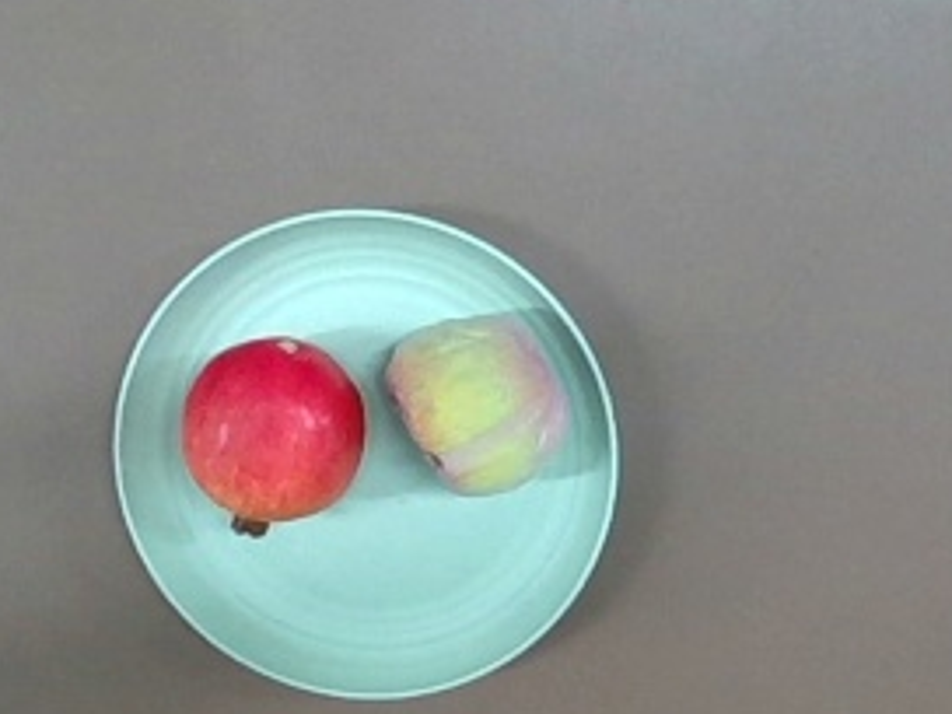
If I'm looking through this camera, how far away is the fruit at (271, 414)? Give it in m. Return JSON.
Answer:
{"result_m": 0.552}
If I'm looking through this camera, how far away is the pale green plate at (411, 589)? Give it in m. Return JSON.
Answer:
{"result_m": 0.640}
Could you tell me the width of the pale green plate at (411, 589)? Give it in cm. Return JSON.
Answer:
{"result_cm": 22.3}
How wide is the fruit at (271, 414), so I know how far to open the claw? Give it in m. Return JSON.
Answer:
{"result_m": 0.076}
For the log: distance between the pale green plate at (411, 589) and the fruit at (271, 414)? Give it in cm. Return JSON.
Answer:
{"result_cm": 12.8}
